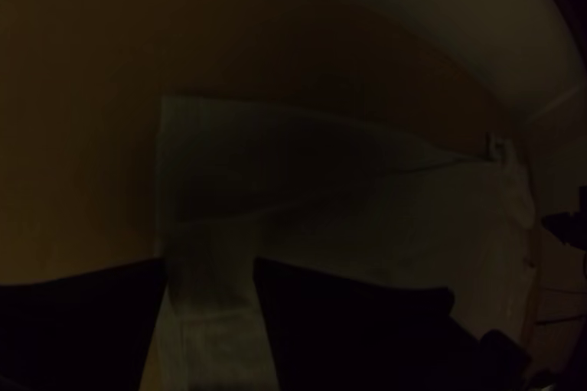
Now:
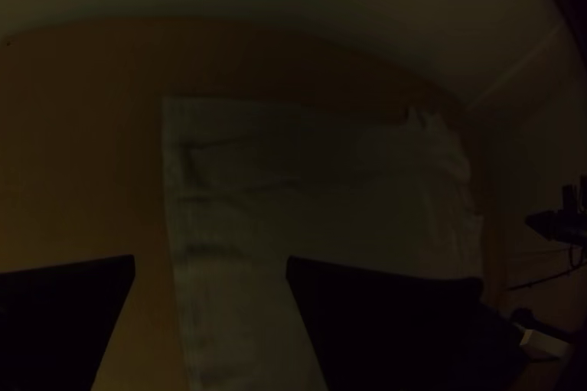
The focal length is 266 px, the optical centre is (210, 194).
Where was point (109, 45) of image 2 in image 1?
[88, 4]
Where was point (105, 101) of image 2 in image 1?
[63, 96]
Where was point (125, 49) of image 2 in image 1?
[113, 8]
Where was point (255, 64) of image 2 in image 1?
[324, 44]
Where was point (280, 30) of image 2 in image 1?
[349, 1]
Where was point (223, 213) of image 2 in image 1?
[259, 329]
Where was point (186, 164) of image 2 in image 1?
[198, 233]
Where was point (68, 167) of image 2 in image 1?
out of view
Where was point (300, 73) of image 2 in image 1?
[384, 67]
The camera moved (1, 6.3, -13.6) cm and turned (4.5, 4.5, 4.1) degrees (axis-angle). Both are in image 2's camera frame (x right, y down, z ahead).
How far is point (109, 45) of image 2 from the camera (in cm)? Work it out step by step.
Same point in image 1: (88, 4)
Lens distortion: too large to triangulate
Depth by eye: about 30.9 cm
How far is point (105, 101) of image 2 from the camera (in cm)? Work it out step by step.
Same point in image 1: (63, 96)
Lens distortion: too large to triangulate
Depth by eye: about 27.9 cm
